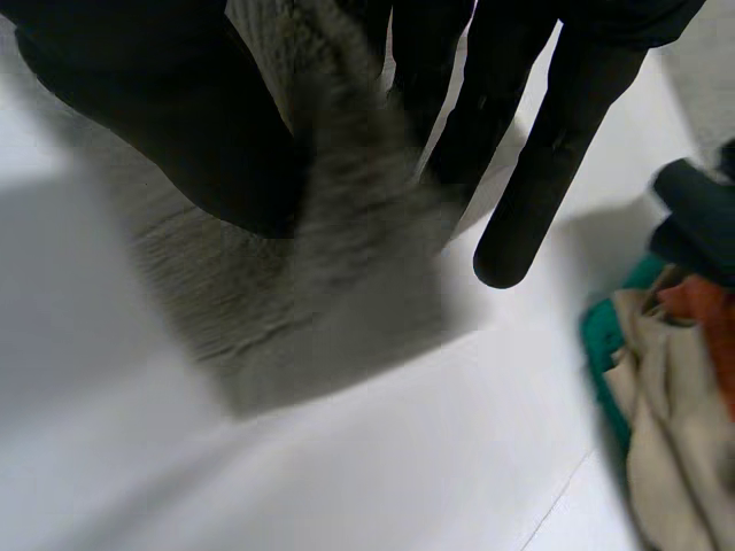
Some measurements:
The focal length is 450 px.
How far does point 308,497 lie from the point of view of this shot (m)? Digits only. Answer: 0.182
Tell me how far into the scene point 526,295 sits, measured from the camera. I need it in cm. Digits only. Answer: 29.3
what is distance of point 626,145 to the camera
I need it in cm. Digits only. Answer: 44.4
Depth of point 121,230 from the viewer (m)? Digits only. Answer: 0.166
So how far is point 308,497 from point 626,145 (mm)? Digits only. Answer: 442
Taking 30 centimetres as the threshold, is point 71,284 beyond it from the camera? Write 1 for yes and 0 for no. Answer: 0
